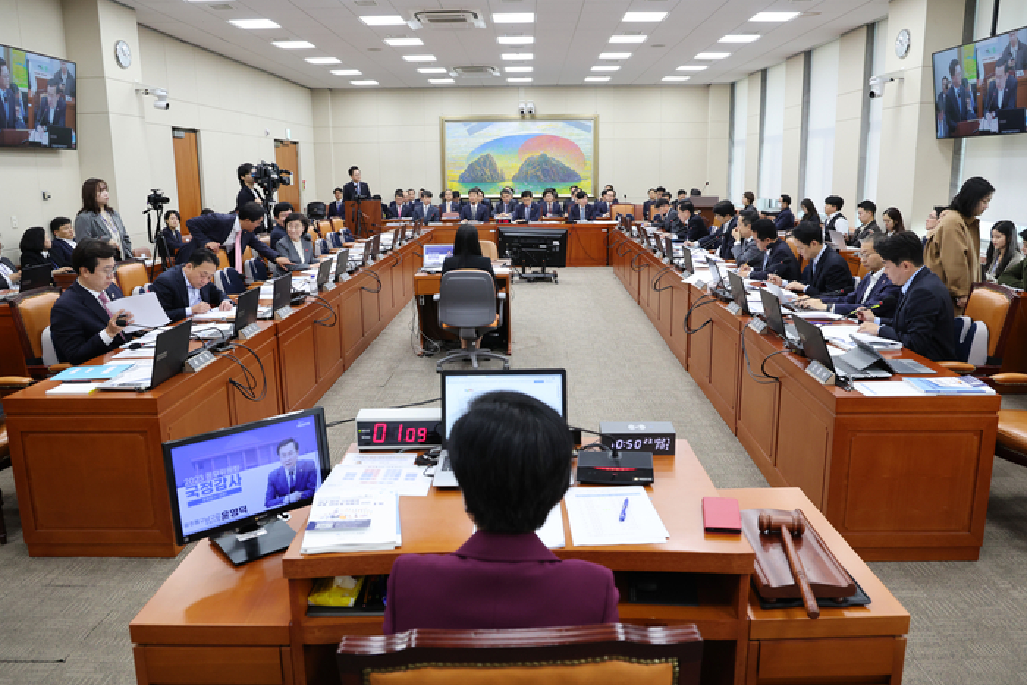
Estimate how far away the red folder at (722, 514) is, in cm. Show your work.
Opposite edges: (702, 514), (740, 514)
Actual size ≈ 9.2 cm
Size in pixels = 740 - 702 = 38 px
Focal length ≈ 730 px
Depth = focal length × actual size / size in pixels = 730 × 9.2 / 38 = 176.7 cm
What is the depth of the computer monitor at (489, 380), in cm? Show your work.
Opposite edges: (441, 407), (566, 404)
Actual size ≈ 37.4 cm
Size in pixels = √((566 - 441)² + (407 - 404)²) = 125 px
Depth = focal length × actual size / size in pixels = 730 × 37.4 / 125 = 218.4 cm
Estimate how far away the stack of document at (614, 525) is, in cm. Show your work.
Opposite edges: (567, 516), (659, 515)
Actual size ≈ 22.6 cm
Size in pixels = √((659 - 567)² + (516 - 515)²) = 92 px
Depth = focal length × actual size / size in pixels = 730 × 22.6 / 92 = 179.3 cm
